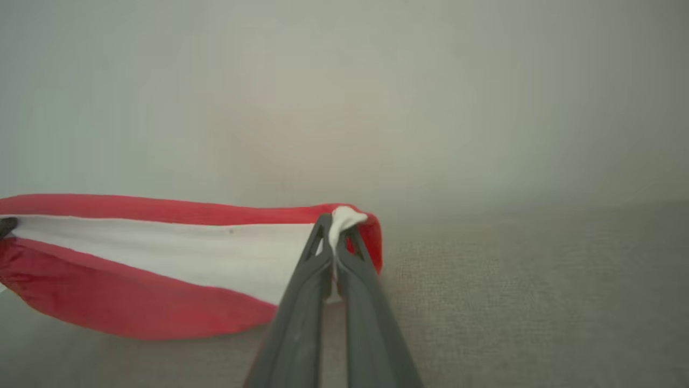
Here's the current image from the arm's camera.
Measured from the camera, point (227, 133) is 40.6 centimetres away.
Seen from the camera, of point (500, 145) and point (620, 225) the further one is point (500, 145).
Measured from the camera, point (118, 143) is 46.0 centimetres away.
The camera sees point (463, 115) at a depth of 32.7 centimetres.
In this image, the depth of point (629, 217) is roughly 20.7 centimetres.
